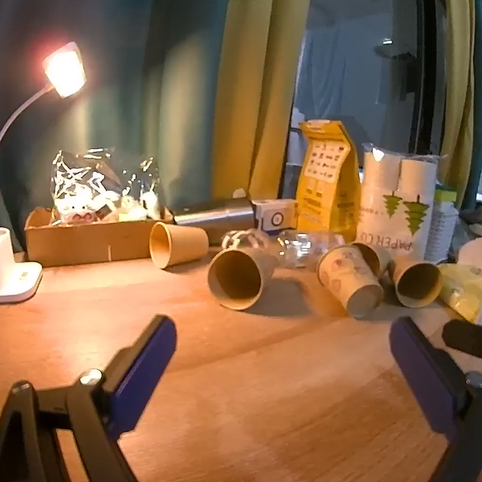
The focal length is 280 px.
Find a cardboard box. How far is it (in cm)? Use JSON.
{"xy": [99, 241], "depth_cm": 38.0}
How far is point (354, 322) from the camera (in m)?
0.34
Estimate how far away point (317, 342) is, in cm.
29.6
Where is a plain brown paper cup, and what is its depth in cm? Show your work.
Position in the image: (173, 245)
Edges: (179, 225), (179, 263)
Apparent size = 263 - 225 = 38 px
Physical size ~ 5.7 cm
Depth = focal length * physical size / apparent size = 280 * 5.7 / 38 = 42.0 cm
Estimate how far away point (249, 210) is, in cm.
54.2
